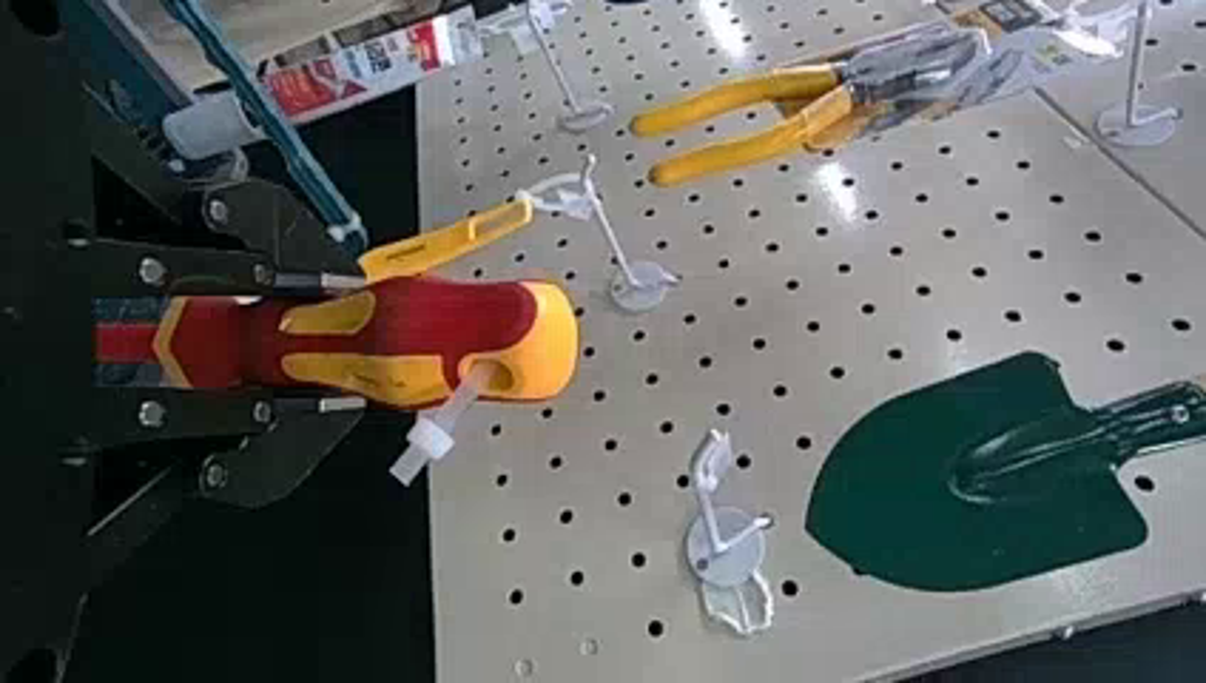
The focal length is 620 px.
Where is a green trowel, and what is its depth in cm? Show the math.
Pixel: (968, 496)
Edge pixels: (981, 368), (1040, 574)
Apparent size = √((1040 − 981)² + (574 − 368)²) = 214 px
Physical size ≈ 6.2 cm
Depth = focal length × physical size ÷ apparent size = 620 × 6.2 ÷ 214 = 18.0 cm
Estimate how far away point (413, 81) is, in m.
0.386
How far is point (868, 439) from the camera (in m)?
0.190
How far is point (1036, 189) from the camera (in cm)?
33.2
